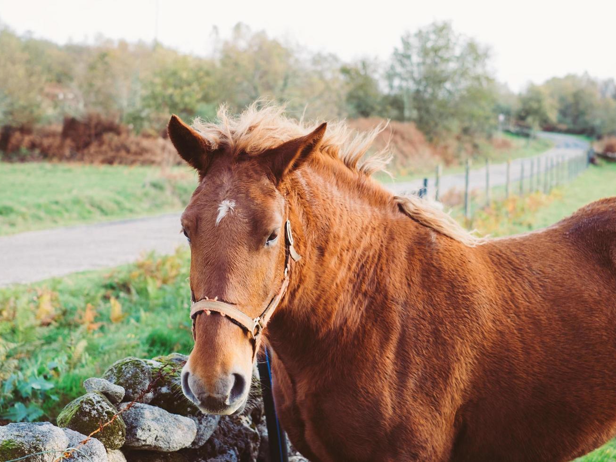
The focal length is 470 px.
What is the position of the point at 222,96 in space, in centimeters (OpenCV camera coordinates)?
(-550, -865, 3048)

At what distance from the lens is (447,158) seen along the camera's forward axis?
39451mm

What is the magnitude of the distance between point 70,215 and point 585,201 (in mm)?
19261

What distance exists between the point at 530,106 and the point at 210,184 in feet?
276

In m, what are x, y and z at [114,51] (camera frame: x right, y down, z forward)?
(-16.68, -15.48, 40.88)

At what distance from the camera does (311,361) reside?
242cm

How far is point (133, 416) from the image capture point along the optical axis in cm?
284

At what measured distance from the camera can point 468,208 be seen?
12460mm

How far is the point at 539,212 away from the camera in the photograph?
15707 millimetres

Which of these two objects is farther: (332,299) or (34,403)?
(34,403)

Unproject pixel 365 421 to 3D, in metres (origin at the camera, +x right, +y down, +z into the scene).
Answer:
(0.28, 0.92, 2.29)

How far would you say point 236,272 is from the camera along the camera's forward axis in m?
1.97

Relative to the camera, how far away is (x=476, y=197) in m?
16.8

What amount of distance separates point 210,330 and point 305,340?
0.67 m

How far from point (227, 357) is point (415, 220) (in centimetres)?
142

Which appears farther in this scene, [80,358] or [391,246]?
[80,358]

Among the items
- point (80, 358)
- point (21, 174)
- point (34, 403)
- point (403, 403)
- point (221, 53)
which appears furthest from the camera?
point (221, 53)

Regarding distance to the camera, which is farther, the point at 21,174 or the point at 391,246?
the point at 21,174

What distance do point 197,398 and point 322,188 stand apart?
3.88 ft

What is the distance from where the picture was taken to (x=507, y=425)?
2.52 metres

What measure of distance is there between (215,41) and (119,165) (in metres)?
13.8

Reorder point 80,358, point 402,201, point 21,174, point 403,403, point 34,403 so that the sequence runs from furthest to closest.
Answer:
point 21,174 > point 80,358 > point 34,403 > point 402,201 > point 403,403

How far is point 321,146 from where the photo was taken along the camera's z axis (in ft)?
8.75
